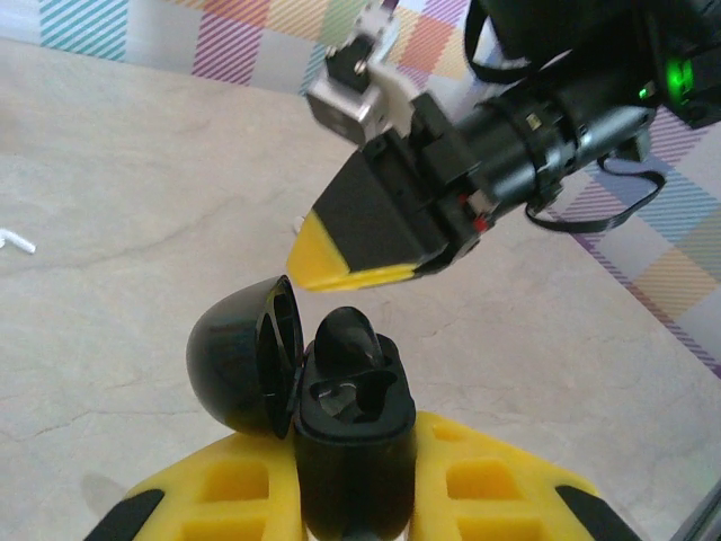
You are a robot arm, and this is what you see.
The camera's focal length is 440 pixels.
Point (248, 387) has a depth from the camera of 0.067 m.
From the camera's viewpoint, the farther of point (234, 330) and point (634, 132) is point (634, 132).
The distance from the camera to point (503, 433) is 0.373 m.
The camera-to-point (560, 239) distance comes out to 0.730 m.
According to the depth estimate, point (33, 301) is 0.285 m from the camera.
